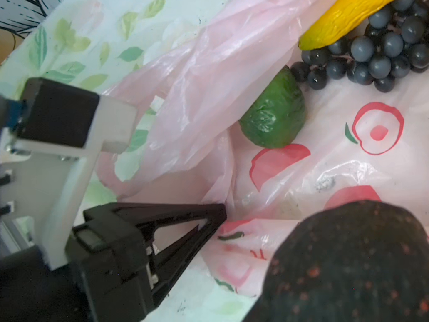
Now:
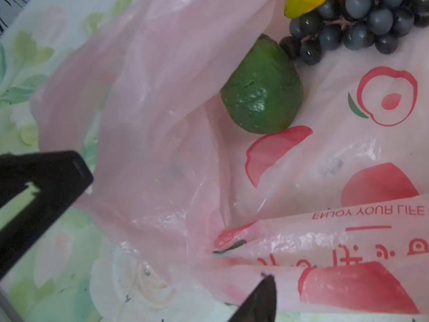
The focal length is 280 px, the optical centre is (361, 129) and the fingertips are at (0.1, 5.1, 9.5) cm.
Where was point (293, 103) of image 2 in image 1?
[296, 125]
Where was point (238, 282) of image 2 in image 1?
[231, 265]
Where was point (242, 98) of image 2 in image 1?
[253, 119]
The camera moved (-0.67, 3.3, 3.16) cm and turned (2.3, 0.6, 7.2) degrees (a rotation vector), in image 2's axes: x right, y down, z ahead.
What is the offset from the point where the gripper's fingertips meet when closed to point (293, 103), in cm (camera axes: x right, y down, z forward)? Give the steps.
Match in image 1: (296, 125)
Lens distortion: small
Corrected for the turn = (296, 125) rotated by (-2.3, -0.6, -7.2) degrees = (294, 145)
Shift in y = 145 - 103 = 42 px
Pixels from centre = 145 - 129 = 16 px
Depth = (focal length * move down - pixels from centre * move ahead) / shift = (280 * 3.3 - 16 * 3.16) / 42 = (924 - 50.56) / 42 = 873.44 / 42 = 20.8 cm
Right of the camera = (x - centre x) * depth / focal length = (293 - 361) * 20.8 / 280 = -5.1 cm
Down from the camera = (y - centre y) * depth / focal length = (103 - 129) * 20.8 / 280 = -1.9 cm
Offset = (right, down, depth) - fingertips = (-5.1, -1.9, 20.8) - (0.1, 5.1, 9.5) = (-5.2, -7.0, 11.3) cm
Would closing now pinch that exact spot? no
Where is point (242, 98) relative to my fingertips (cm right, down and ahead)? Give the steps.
Match in image 1: (253, 119)
Lens distortion: small
Corrected for the turn = (253, 119) rotated by (-2.3, -0.6, -7.2) degrees = (250, 144)
Shift in y = 144 - 98 = 46 px
Pixels from centre = 144 - 129 = 15 px
Depth = (focal length * move down - pixels from centre * move ahead) / shift = (280 * 3.3 - 15 * 3.16) / 46 = (924 - 47.4) / 46 = 876.6 / 46 = 19.1 cm
Right of the camera = (x - centre x) * depth / focal length = (242 - 361) * 19.1 / 280 = -8.1 cm
Down from the camera = (y - centre y) * depth / focal length = (98 - 129) * 19.1 / 280 = -2.1 cm
Offset = (right, down, depth) - fingertips = (-8.1, -2.1, 19.1) - (0.1, 5.1, 9.5) = (-8.2, -7.2, 9.6) cm
Would closing now pinch that exact spot? no
